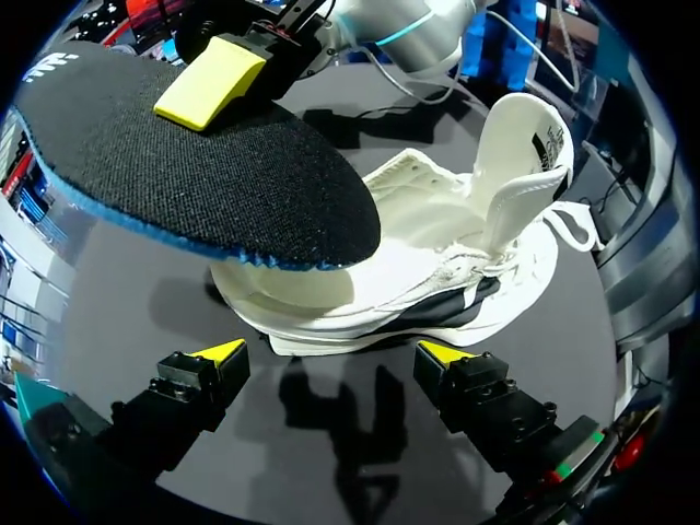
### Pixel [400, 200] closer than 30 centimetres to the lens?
yes

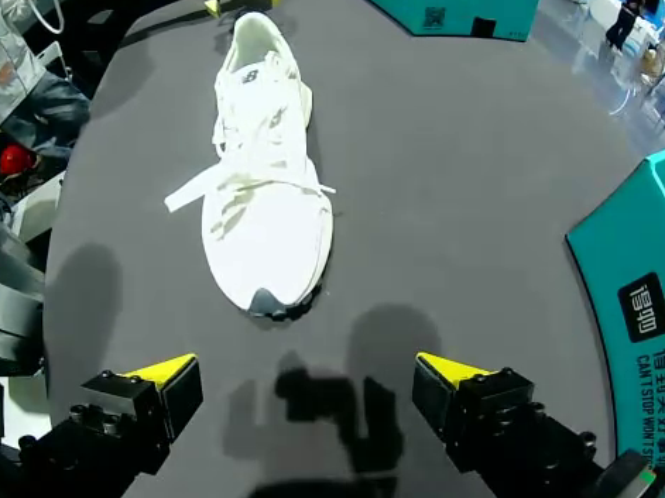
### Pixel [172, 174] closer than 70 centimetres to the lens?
yes

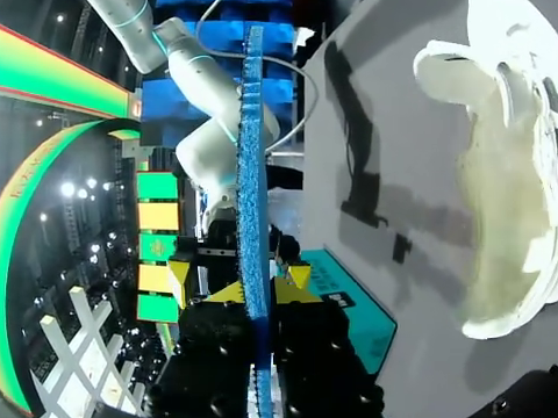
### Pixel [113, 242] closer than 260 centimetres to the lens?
no

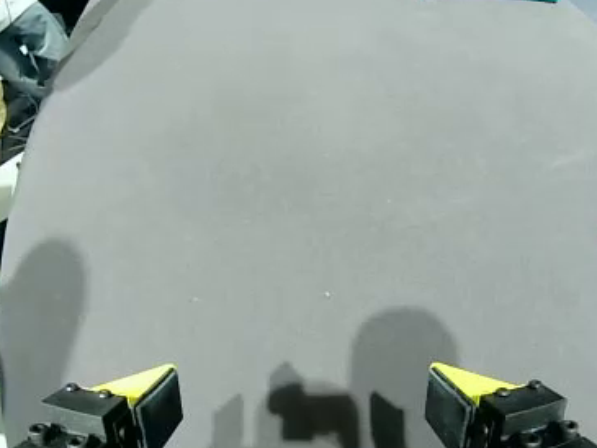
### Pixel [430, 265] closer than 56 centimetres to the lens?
yes

